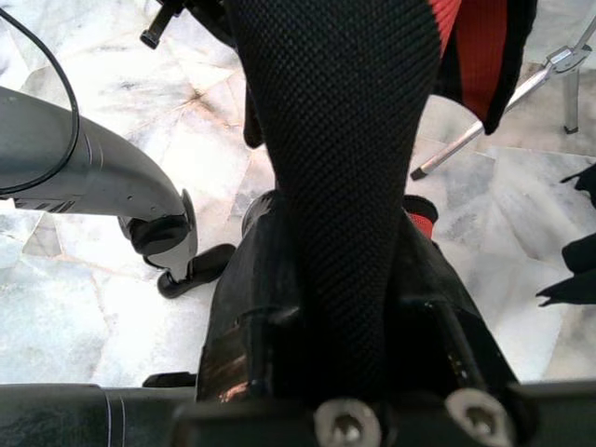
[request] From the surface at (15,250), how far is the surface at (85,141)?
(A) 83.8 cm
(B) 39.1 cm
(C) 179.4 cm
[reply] (A)
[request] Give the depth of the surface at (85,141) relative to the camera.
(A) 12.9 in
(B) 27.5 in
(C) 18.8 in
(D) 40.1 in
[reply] (A)
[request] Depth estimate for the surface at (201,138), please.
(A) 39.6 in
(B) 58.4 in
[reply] (A)
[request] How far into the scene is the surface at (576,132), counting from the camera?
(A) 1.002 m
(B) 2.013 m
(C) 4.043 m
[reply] (A)
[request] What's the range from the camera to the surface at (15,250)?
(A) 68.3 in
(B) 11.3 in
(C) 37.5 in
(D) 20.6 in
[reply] (C)
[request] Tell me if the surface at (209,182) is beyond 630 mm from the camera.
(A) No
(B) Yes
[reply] (B)
